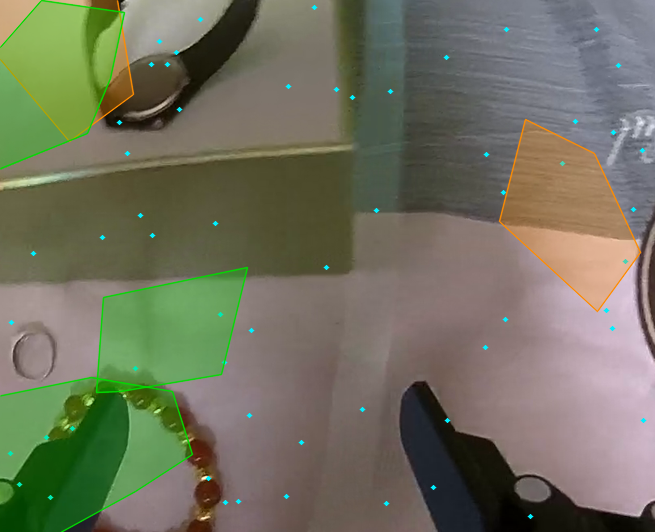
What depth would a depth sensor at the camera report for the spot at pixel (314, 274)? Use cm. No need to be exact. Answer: The depth is 15 cm.
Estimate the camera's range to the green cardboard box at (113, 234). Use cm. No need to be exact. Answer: It's about 11 cm away.
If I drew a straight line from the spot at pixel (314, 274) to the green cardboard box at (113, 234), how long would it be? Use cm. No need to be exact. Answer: Looks like 6 cm.
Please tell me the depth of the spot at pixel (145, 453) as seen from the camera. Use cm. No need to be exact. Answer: It's about 14 cm away.
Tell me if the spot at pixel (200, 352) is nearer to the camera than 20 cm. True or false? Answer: True
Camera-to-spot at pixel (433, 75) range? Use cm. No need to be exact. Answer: The depth is 17 cm.
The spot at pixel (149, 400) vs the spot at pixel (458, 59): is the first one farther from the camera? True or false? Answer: False
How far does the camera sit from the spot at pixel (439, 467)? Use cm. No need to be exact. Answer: Estimated at 9 cm.
